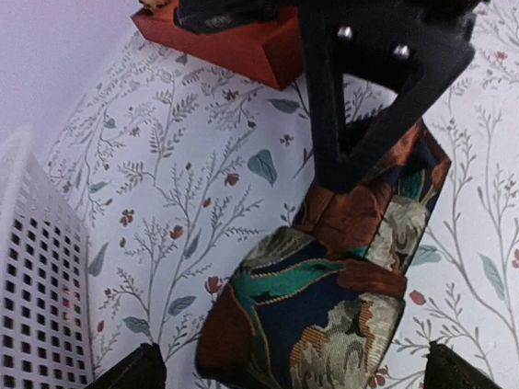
In gripper coordinates, how is the roll at (309,326) offset from the fingertips? (Unit: cm) Round it.
=> right by 1, up by 1, forward by 1
